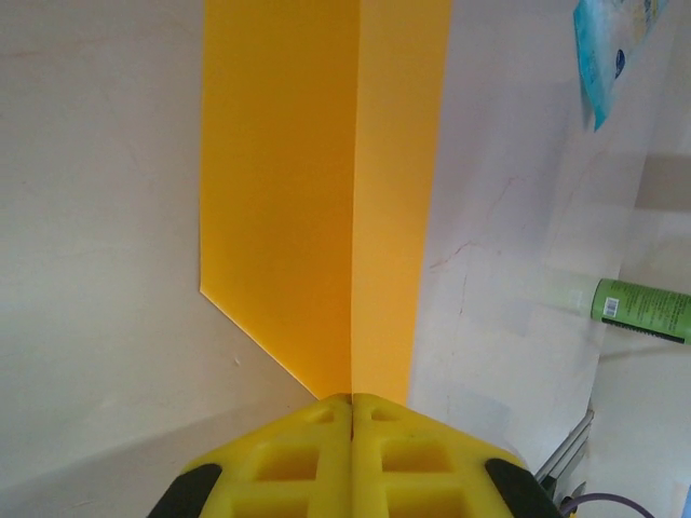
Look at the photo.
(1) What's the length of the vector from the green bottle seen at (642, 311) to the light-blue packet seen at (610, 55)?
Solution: 26.7 centimetres
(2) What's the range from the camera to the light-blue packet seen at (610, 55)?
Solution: 29.3 centimetres
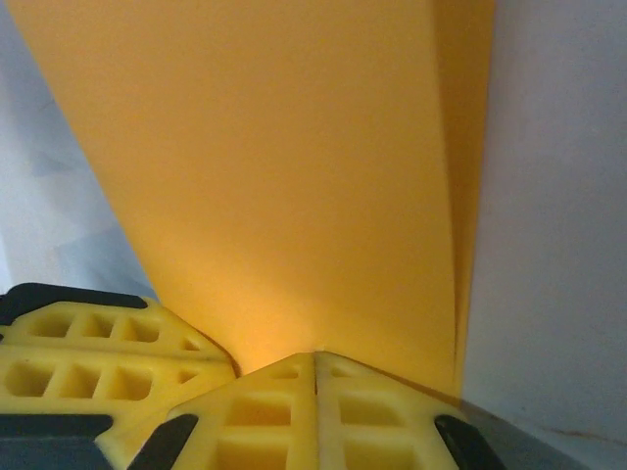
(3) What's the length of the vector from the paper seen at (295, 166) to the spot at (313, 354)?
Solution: 4.4 centimetres
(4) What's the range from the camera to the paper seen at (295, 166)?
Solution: 7.2 centimetres
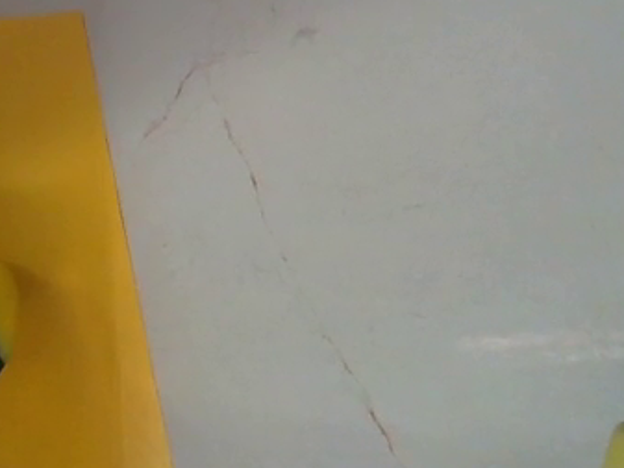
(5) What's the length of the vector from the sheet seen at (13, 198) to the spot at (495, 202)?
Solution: 18.5 centimetres
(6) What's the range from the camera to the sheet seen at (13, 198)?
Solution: 26.4 centimetres
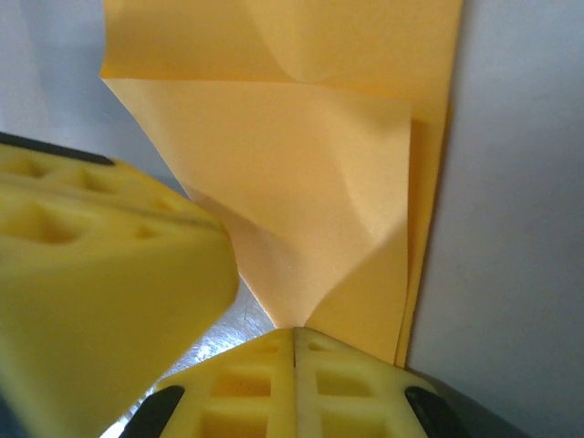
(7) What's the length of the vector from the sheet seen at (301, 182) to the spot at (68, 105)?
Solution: 13.6 centimetres
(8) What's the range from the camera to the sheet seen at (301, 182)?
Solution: 7.3 centimetres
